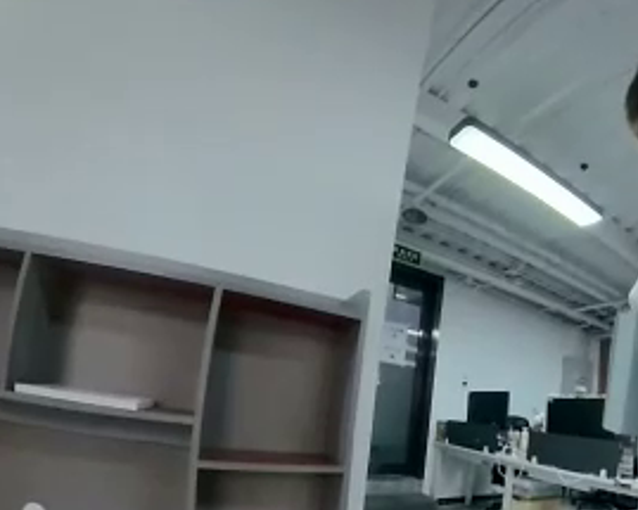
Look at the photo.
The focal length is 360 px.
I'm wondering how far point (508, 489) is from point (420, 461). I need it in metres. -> 1.22
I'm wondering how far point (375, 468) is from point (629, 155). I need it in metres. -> 3.70
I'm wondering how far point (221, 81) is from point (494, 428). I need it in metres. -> 3.11
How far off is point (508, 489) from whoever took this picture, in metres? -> 2.20
